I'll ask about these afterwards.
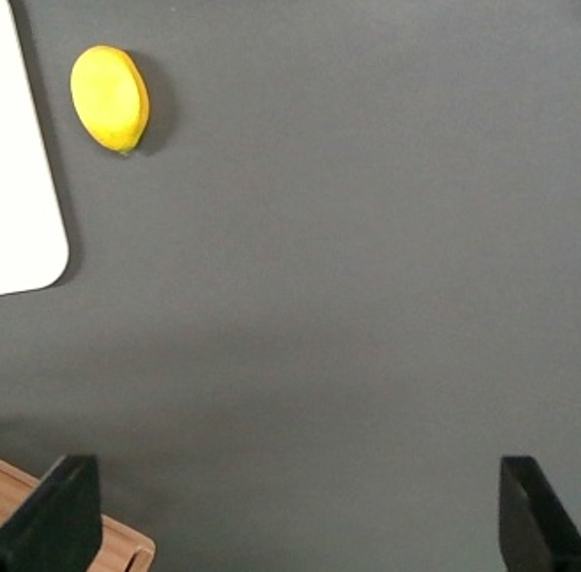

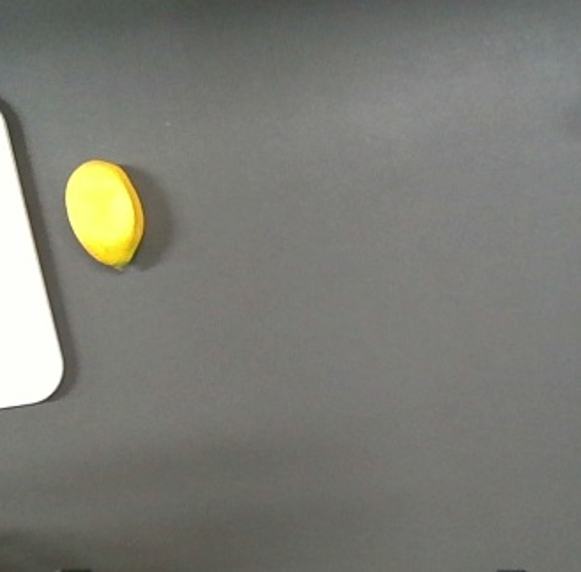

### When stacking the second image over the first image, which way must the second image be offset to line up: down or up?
Up.

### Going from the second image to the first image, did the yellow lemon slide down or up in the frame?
Up.

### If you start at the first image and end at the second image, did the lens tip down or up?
Up.

